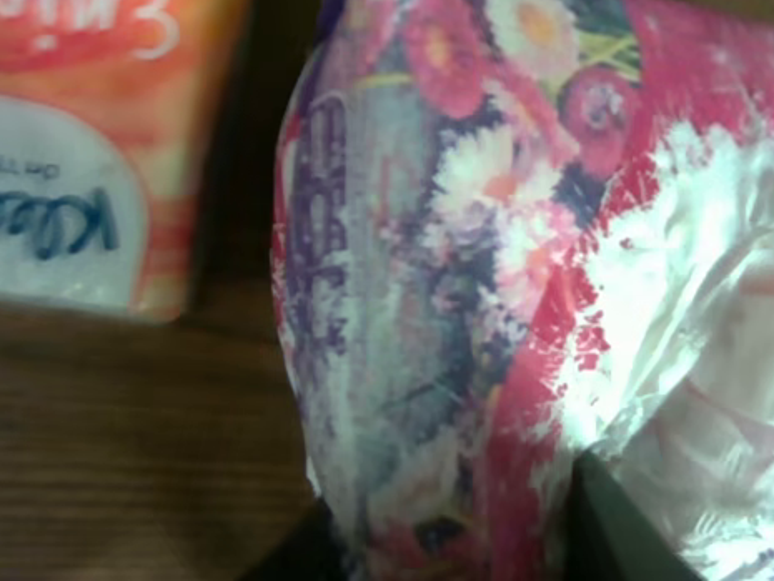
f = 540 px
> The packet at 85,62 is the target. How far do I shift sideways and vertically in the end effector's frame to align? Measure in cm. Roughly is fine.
left by 5 cm and up by 7 cm
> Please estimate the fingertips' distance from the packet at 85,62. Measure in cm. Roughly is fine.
9 cm
